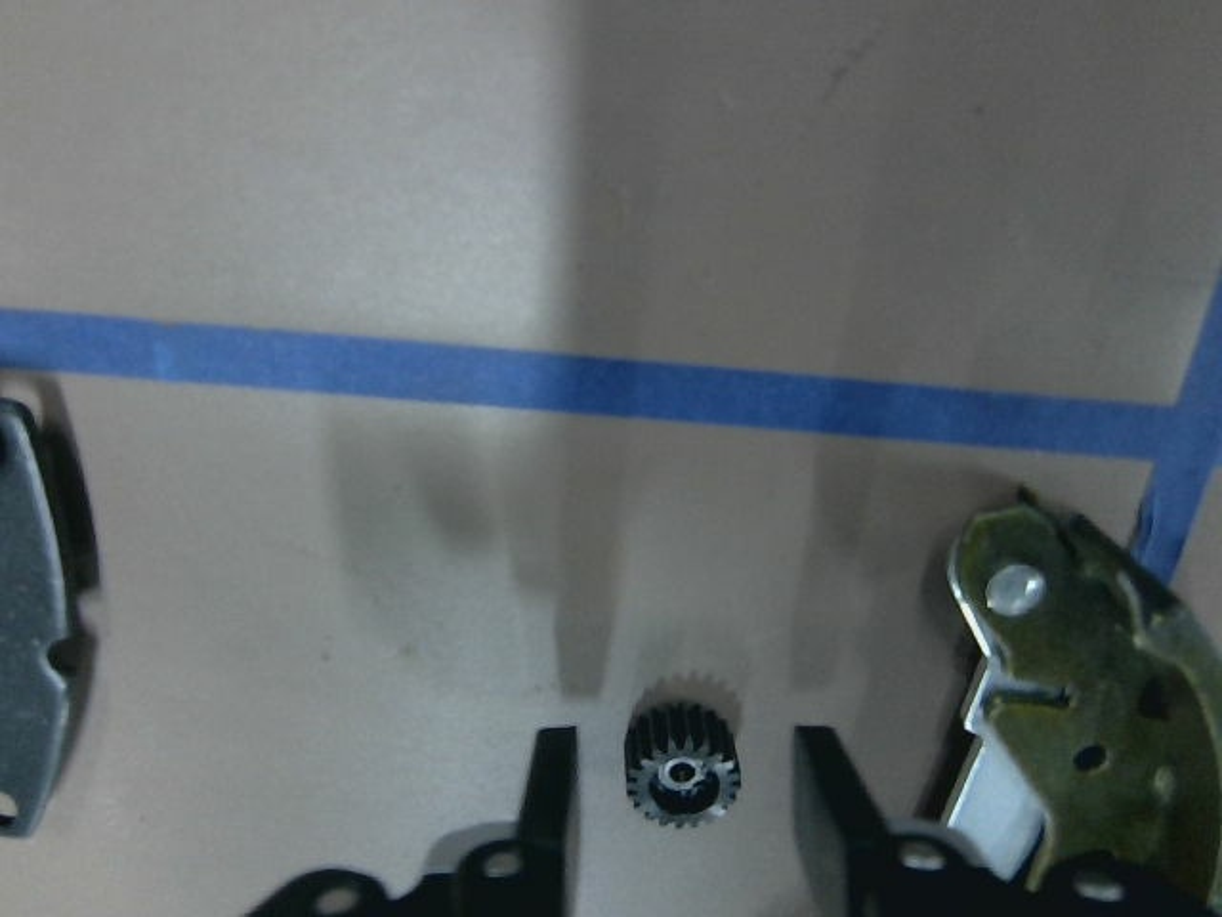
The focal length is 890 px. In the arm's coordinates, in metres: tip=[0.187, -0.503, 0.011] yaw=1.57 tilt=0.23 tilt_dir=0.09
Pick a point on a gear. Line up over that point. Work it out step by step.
Gear: at (686, 776)
Spot straight below the gripper: (682, 761)
Gap right in the image ≈ 0.001 m
Gap up in the image ≈ -0.005 m
Image right, in the arm's axes = (cos(yaw), sin(yaw)) = (cos(1.57), sin(1.57)) = (0.001, 1.000)
Image up, in the arm's axes = (-sin(yaw), cos(yaw)) = (-1.000, 0.001)
Move = gap right * image right + gap up * image up = 0.001 * (0.001, 1.000) + (-0.005) * (-1.000, 0.001) = (0.005, 0.001) m
New position = tip + move = (0.187, -0.503) + (0.005, 0.001) = (0.192, -0.502) m
Distance to move = sqrt(0.005^2 + 0.001^2) = 0.005 m
Already lined up (within 0.02 m)? 0.005 < 0.02, so yes
